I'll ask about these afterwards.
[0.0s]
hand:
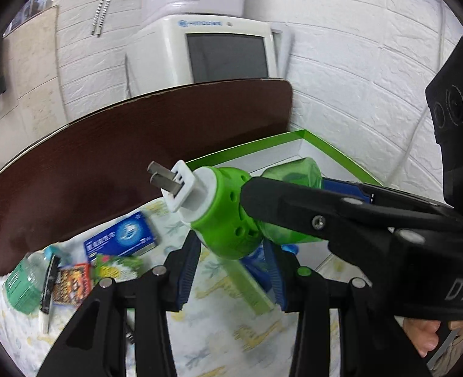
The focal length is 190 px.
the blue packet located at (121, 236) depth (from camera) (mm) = 197
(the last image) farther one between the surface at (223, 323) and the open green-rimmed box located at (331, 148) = open green-rimmed box located at (331, 148)
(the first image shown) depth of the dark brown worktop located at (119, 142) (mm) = 168
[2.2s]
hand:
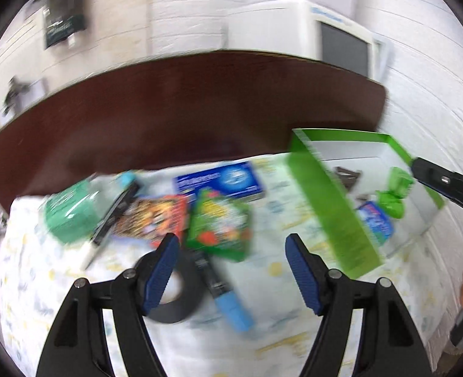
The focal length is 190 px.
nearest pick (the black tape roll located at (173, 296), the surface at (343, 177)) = black tape roll located at (173, 296)
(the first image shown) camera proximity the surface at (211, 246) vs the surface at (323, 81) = surface at (211, 246)
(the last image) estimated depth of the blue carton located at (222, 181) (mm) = 222
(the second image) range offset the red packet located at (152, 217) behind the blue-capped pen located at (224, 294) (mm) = 30
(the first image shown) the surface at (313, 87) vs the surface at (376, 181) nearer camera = surface at (376, 181)
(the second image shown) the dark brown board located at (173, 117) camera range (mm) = 186
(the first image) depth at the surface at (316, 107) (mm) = 290
